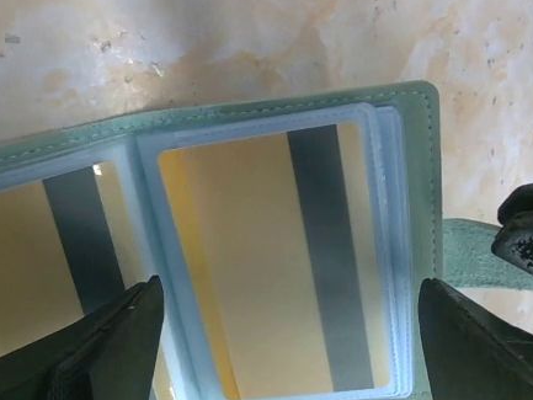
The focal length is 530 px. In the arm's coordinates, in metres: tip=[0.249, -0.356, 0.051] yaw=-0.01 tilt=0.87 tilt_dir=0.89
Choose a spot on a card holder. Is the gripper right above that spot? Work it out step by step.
Card holder: pixel (264, 202)
Going straight down, the gripper lands at: (282, 289)
Error right in the picture: about -0.006 m
Error up in the picture: about 0.026 m
Picture right, in the arm's axes = (cos(yaw), sin(yaw)) = (cos(-0.01), sin(-0.01)) = (1.000, -0.010)
Picture up, in the arm's axes = (-sin(yaw), cos(yaw)) = (0.010, 1.000)
Move = error right * picture right + error up * picture up = -0.006 * (1.000, -0.010) + 0.026 * (0.010, 1.000) = (-0.006, 0.026) m
Target = tip + move = (0.249, -0.356) + (-0.006, 0.026) = (0.243, -0.330) m
Length of the move = sqrt((-0.006)^2 + 0.026^2) = 0.027 m
Lined up (within 0.02 m)? 0.027 >= 0.02, so no
